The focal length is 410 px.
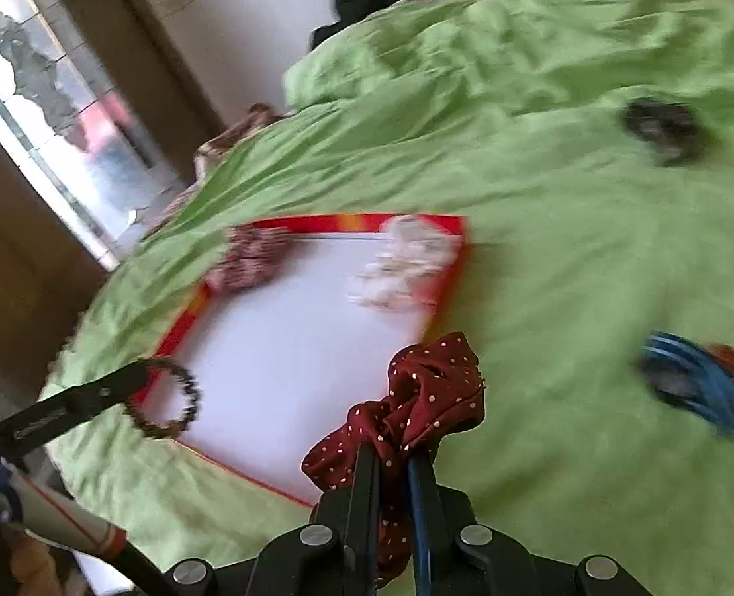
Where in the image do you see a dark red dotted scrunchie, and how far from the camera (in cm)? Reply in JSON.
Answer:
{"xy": [427, 389], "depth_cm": 10.5}

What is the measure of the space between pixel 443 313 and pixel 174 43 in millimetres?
1273

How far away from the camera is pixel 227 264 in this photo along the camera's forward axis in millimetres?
417

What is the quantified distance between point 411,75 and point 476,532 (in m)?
0.629

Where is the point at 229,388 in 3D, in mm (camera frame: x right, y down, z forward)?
(-120, 76, 331)

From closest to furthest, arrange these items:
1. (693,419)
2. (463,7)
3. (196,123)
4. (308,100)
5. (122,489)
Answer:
(693,419)
(122,489)
(463,7)
(308,100)
(196,123)

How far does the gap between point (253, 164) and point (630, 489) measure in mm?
688

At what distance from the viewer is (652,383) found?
0.204 m

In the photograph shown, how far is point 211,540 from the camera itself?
0.229 m

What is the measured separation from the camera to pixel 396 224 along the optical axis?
331mm

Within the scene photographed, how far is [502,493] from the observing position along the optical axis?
0.198m

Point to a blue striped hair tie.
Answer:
(719, 389)

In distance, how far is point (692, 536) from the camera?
0.133 m

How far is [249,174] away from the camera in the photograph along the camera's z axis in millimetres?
654

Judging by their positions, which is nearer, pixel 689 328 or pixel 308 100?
pixel 689 328

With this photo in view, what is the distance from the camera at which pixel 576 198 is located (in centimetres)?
34.2

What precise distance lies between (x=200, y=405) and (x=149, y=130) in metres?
1.049

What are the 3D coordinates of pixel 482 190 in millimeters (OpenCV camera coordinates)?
(118, -113, 399)

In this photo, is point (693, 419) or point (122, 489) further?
point (122, 489)
